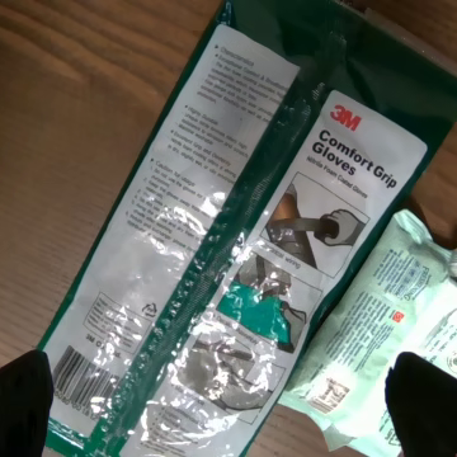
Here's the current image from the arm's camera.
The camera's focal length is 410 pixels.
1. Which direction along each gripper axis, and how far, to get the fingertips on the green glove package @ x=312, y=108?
5.0 centimeters to the right, 3.5 centimeters up, 14.6 centimeters forward
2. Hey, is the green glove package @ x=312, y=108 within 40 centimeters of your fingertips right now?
Yes
